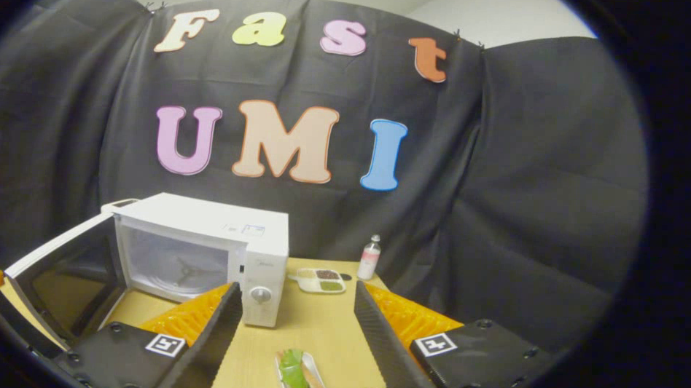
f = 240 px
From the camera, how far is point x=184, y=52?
The distance from the camera to point x=184, y=52 is 25.8 in.

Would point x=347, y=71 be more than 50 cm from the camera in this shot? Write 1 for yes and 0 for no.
1

